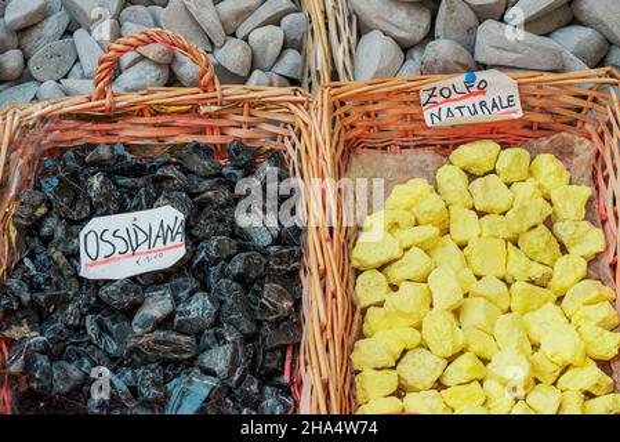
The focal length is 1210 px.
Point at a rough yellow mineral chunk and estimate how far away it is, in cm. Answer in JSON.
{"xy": [586, 296], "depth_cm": 107.1}
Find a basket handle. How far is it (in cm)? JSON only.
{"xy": [145, 40], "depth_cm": 108.7}
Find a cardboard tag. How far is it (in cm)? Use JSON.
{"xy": [131, 243], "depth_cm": 106.0}
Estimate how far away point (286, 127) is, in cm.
115.0
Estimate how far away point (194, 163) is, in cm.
111.4
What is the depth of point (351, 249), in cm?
112.4
